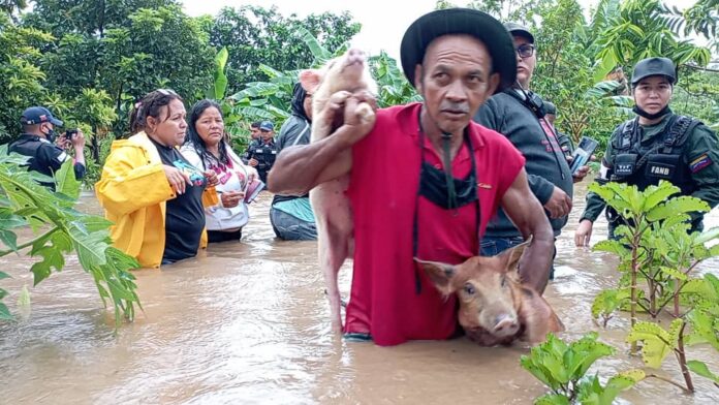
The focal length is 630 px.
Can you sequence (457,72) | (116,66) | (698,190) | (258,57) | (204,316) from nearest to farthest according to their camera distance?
(457,72) → (204,316) → (698,190) → (116,66) → (258,57)

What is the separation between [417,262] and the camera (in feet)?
8.20

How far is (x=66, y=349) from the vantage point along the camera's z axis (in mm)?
2910

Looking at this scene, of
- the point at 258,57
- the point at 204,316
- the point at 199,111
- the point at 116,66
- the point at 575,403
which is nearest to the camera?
the point at 575,403

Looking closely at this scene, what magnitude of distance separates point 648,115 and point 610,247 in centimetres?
237

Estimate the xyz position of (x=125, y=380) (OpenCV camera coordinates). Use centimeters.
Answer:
(-91, 69, 245)

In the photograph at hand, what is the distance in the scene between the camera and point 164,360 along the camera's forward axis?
8.84 ft

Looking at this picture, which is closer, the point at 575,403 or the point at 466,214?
the point at 575,403

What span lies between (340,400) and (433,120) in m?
1.14

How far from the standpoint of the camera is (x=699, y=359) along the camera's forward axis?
2617mm

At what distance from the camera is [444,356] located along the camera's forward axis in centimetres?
253

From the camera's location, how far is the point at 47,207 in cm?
288

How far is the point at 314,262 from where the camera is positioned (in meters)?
5.55

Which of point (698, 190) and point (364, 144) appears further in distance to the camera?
point (698, 190)

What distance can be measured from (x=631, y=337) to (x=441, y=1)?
702 inches

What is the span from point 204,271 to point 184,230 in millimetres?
574

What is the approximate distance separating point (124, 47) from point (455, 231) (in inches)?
535

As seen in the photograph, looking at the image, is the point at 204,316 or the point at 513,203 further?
the point at 204,316

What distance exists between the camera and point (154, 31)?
1436 cm

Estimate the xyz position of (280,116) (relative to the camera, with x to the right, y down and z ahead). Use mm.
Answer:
(-1864, -2034, 14789)

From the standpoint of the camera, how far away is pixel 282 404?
2.15 m

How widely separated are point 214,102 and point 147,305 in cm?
294

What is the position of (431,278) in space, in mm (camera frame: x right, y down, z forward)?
(289, 306, 2523)
